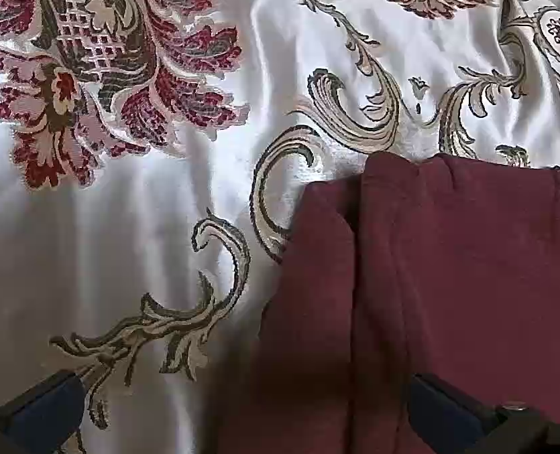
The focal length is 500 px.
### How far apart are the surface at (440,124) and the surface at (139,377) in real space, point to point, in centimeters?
It comes to 23.1 cm.

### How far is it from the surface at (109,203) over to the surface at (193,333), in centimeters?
Estimated: 6.3 cm.

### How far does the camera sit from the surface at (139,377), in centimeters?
The depth is 17.2 cm.

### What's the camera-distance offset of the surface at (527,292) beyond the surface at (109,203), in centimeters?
4.3 cm behind.

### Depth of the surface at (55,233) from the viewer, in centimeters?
I'd estimate 17.5 cm.

